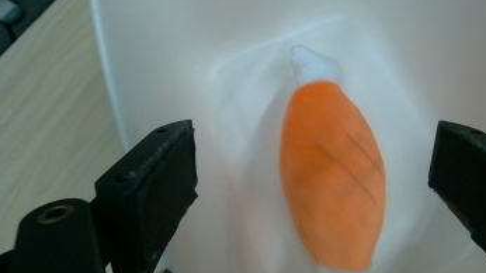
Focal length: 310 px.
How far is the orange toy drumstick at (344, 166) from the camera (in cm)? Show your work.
Physical size ≈ 7.5 cm
Edge pixels: (280, 166), (384, 166)
Size in the image = 384 - 280 = 104 px
Depth = focal length × physical size / size in the image = 310 × 7.5 / 104 = 22.4 cm
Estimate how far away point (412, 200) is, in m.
0.24
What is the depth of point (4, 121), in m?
0.26
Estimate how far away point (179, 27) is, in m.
0.21
